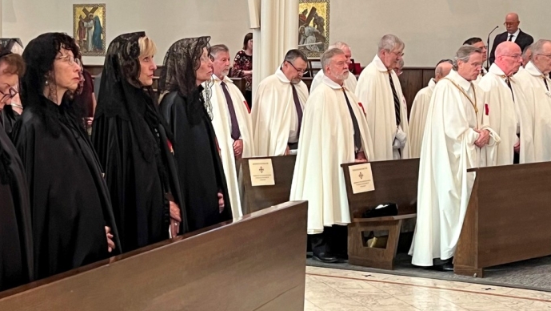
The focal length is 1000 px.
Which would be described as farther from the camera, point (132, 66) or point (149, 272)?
point (132, 66)

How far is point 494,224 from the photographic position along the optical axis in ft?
25.8

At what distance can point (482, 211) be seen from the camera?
7.77 metres

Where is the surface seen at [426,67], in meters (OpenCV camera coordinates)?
(2.32, -1.34, 15.49)

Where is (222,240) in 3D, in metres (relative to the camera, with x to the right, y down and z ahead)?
(-0.24, 0.38, 4.44)

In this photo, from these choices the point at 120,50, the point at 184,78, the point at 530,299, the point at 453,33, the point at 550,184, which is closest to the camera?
the point at 120,50

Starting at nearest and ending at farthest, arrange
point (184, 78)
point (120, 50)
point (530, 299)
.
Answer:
point (120, 50), point (184, 78), point (530, 299)

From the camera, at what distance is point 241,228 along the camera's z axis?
184 inches

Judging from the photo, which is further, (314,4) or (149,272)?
(314,4)

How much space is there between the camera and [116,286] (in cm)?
349

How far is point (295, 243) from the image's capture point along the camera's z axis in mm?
5482

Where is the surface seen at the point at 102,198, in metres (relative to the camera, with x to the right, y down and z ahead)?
(-0.72, 0.18, 4.13)

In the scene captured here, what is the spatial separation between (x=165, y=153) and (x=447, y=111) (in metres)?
3.81

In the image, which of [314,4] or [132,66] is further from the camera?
[314,4]

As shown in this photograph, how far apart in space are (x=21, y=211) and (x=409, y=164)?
18.7 feet

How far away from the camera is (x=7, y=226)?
3459 mm

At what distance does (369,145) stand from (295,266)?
12.2 ft

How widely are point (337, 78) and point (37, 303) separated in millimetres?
5832

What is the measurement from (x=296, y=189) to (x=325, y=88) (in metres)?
0.90

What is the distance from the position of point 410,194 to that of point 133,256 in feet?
18.0

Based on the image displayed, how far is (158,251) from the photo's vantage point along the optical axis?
12.5 ft

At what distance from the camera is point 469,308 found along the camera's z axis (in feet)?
22.2

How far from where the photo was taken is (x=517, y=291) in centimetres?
732
